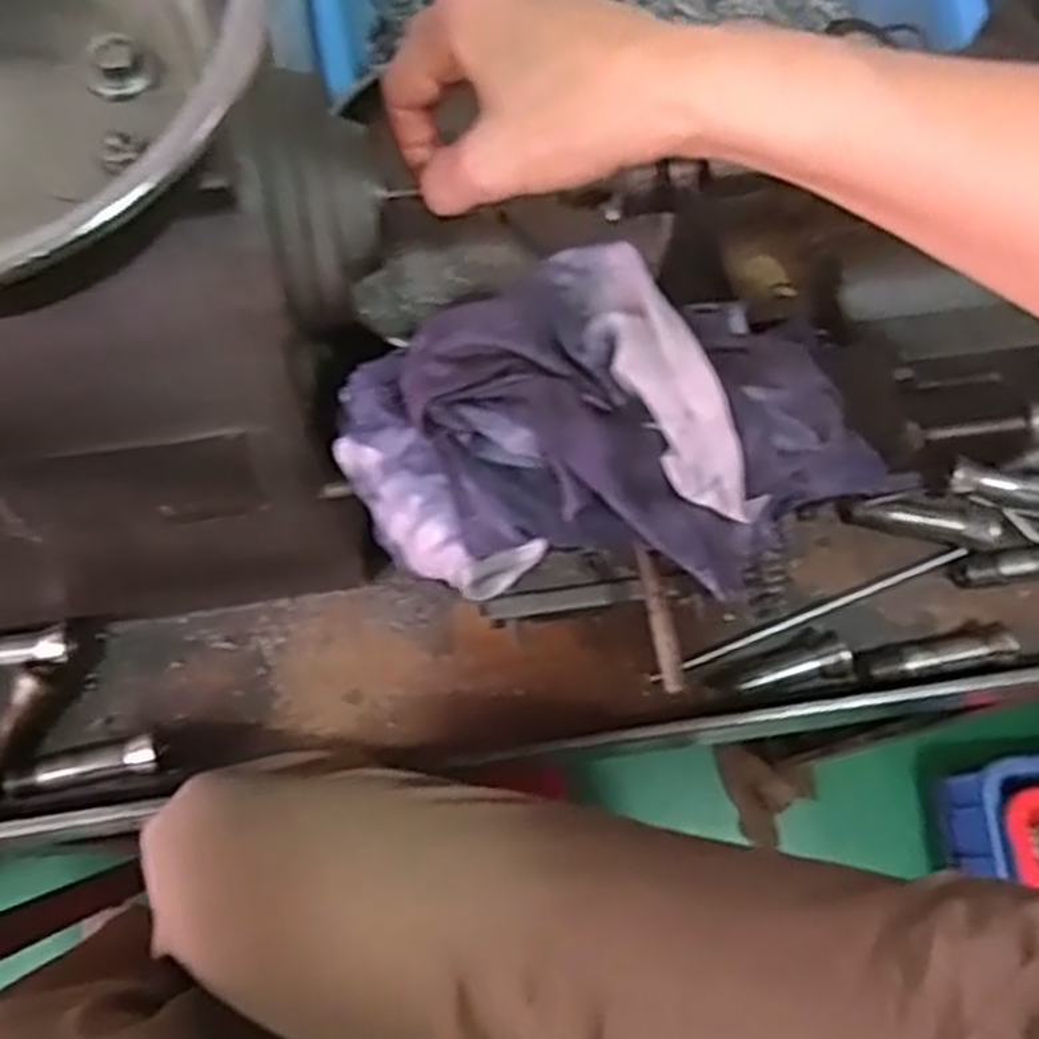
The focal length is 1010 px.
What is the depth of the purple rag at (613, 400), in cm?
33.6
